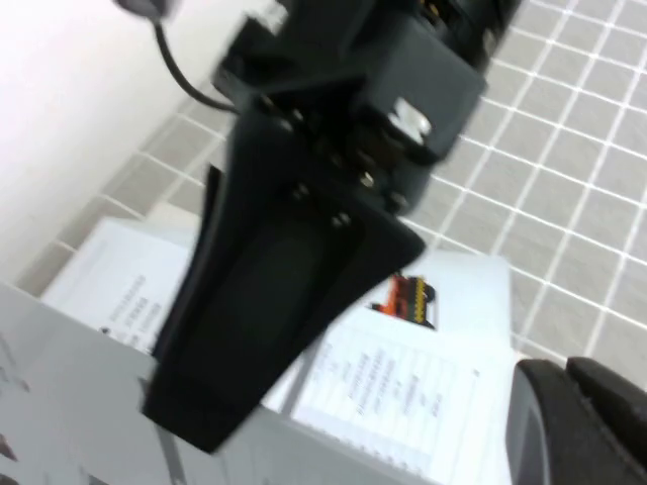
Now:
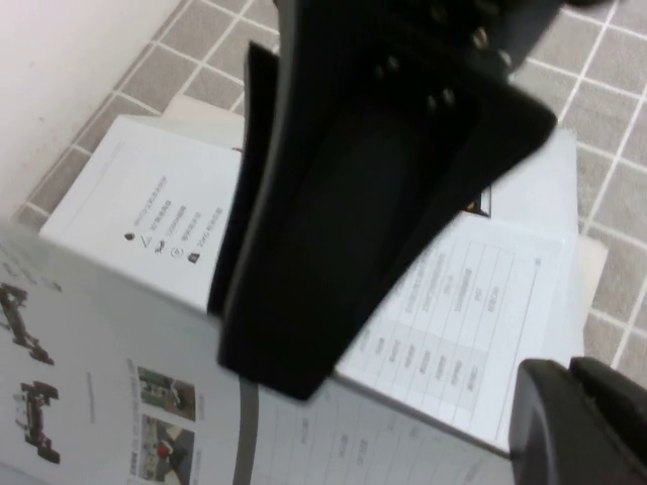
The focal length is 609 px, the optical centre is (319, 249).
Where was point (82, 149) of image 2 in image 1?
[66, 245]
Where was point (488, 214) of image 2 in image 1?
[435, 327]
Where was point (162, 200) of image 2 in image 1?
[138, 298]
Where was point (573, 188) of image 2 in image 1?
[508, 307]
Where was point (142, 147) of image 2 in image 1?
[123, 247]
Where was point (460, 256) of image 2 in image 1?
[409, 363]
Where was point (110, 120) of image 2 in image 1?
[96, 221]
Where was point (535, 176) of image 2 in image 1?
[475, 294]
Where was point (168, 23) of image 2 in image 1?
[157, 138]
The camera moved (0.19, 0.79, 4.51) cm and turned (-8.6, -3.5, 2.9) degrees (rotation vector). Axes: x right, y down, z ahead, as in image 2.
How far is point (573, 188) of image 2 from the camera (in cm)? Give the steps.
Same point in image 1: (508, 307)
Lens distortion: small
Corrected for the turn = (508, 307) rotated by (8.6, 3.5, -2.9) degrees = (550, 205)
Parallax in x = 550 - 573 = -23 px
Pixels from centre = 550 - 319 = 231 px
Depth = (focal length * move right - pixels from centre * move ahead) / parallax = (609 * 0.19 - 231 * 4.51) / (-23) = (115.71 - 1041.81) / (-23) = -926.1 / (-23) = 40.3 cm
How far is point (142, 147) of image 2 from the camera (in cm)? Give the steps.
Same point in image 1: (123, 247)
Lens distortion: small
Corrected for the turn = (123, 247) rotated by (8.6, 3.5, -2.9) degrees = (159, 165)
Parallax in y = 165 - 147 = 18 px
Pixels from centre = 165 - 249 = -84 px
Depth = (focal length * move down - pixels from centre * move ahead) / parallax = (609 * 0.79 - (-84) * 4.51) / 18 = (481.11 - (-378.84)) / 18 = 859.95 / 18 = 47.8 cm
